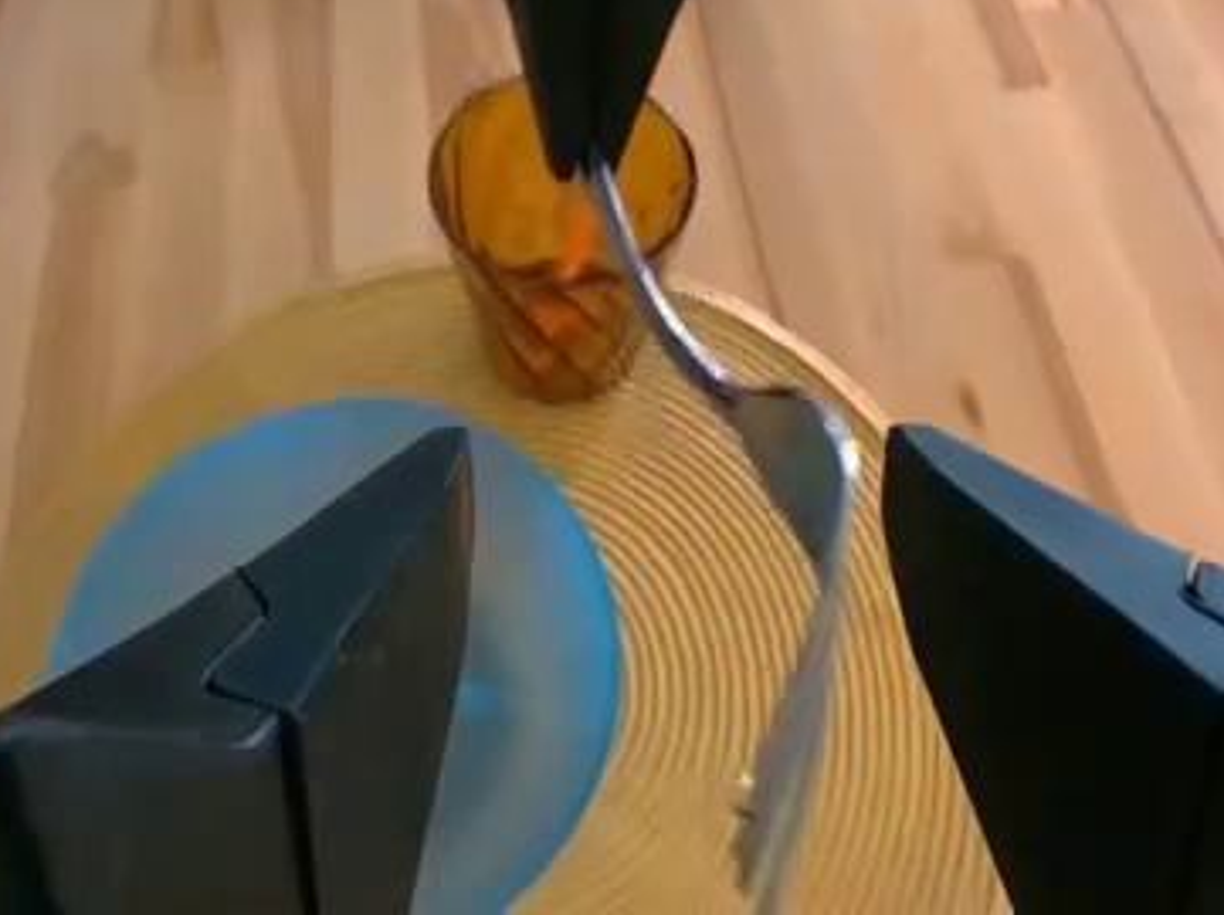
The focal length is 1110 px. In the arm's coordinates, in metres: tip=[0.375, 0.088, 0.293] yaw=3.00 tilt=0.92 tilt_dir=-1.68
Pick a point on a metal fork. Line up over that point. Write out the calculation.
Metal fork: at (798, 442)
Going straight down, the gripper lands at: (665, 841)
Offset right in the image ≈ 0.015 m
Offset up in the image ≈ 0.023 m
Image right, in the arm's axes = (cos(yaw), sin(yaw)) = (cos(3.00), sin(3.00)) = (-0.990, 0.141)
Image up, in the arm's axes = (-sin(yaw), cos(yaw)) = (-0.141, -0.990)
Move = offset right * image right + offset up * image up = 0.015 * (-0.990, 0.141) + 0.023 * (-0.141, -0.990) = (-0.018, -0.021) m
Target = tip + move = (0.375, 0.088) + (-0.018, -0.021) = (0.357, 0.067) m
Distance to move = sqrt((-0.018)^2 + (-0.021)^2) = 0.028 m
Already lined up (within 0.02 m)? 0.028 >= 0.02, so no
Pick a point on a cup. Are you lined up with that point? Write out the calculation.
Cup: at (550, 289)
Going straight down, the gripper lands at: (665, 841)
Offset right in the image ≈ -0.034 m
Offset up in the image ≈ 0.147 m
Image right, in the arm's axes = (cos(yaw), sin(yaw)) = (cos(3.00), sin(3.00)) = (-0.990, 0.141)
Image up, in the arm's axes = (-sin(yaw), cos(yaw)) = (-0.141, -0.990)
Move = offset right * image right + offset up * image up = -0.034 * (-0.990, 0.141) + 0.147 * (-0.141, -0.990) = (0.013, -0.150) m
Target = tip + move = (0.375, 0.088) + (0.013, -0.150) = (0.388, -0.062) m
Distance to move = sqrt(0.013^2 + (-0.150)^2) = 0.151 m
Lined up (within 0.02 m)? 0.151 >= 0.02, so no
